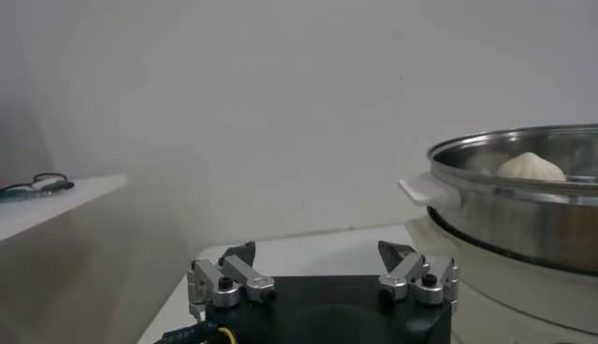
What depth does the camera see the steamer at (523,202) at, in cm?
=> 24.5 centimetres
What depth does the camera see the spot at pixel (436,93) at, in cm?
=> 63.7 centimetres
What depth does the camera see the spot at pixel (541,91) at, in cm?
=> 63.5 centimetres
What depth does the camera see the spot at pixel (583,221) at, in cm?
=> 22.1 centimetres
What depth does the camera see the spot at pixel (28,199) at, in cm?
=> 46.6 centimetres
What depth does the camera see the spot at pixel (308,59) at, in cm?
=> 61.9 centimetres
